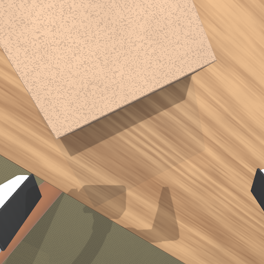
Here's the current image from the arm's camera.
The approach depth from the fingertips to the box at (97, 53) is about 8.7cm.
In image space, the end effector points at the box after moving up.
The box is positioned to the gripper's left.
